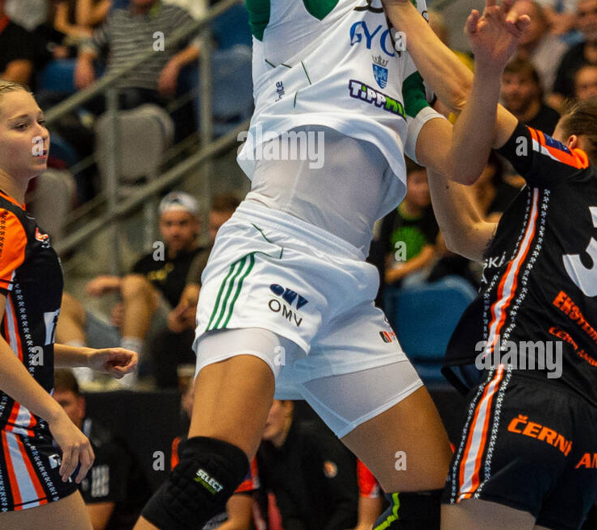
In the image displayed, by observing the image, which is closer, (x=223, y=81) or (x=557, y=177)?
(x=557, y=177)

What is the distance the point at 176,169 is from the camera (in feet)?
30.4

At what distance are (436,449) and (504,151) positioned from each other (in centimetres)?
93

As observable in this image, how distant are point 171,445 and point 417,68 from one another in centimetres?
405

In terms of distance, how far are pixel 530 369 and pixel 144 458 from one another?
4360 mm

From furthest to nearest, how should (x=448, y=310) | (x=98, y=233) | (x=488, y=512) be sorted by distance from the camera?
(x=98, y=233), (x=448, y=310), (x=488, y=512)

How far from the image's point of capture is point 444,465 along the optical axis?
15.0 ft

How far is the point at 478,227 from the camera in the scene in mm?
4855

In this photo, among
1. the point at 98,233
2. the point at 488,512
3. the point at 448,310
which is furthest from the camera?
the point at 98,233

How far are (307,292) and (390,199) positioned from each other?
0.48m

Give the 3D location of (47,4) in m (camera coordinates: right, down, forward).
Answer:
(-1.92, -1.99, 11.40)

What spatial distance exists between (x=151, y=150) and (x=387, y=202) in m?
5.16

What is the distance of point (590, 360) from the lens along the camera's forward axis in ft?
14.5

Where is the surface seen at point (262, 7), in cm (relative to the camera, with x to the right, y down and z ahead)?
(-11, -78, 456)

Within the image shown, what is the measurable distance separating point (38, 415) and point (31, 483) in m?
0.22

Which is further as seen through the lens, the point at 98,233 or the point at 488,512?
the point at 98,233

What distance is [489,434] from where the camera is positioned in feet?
13.8

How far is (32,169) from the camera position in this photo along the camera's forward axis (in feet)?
15.2

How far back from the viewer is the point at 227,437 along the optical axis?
4.16m

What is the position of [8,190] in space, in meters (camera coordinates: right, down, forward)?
(-0.89, -0.23, 4.61)

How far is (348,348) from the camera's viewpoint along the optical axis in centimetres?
452

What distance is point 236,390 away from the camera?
419cm

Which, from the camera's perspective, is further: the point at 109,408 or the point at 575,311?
the point at 109,408
